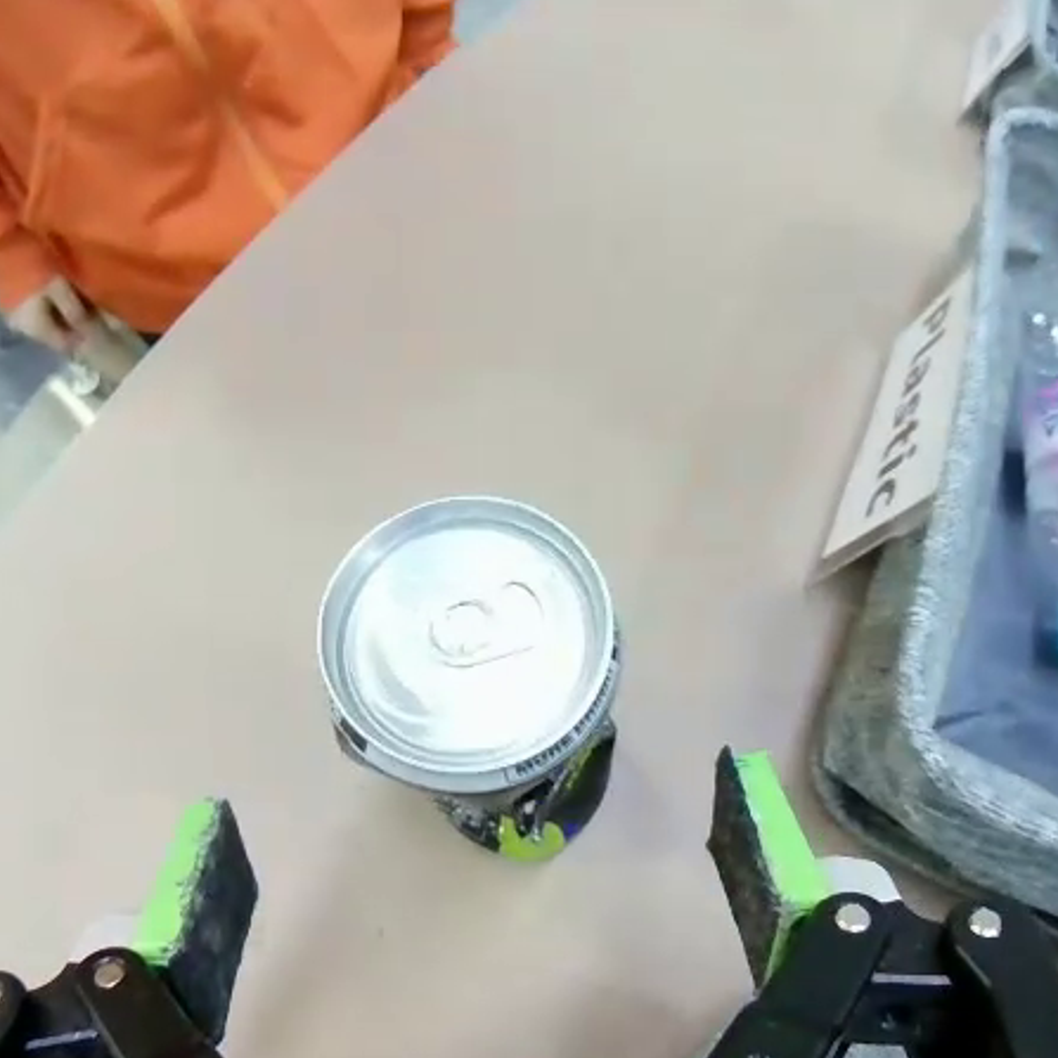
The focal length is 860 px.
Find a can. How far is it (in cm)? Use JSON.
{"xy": [469, 635], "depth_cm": 15.2}
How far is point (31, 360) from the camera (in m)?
1.529
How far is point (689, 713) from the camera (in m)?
0.269
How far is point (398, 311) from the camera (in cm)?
36.3
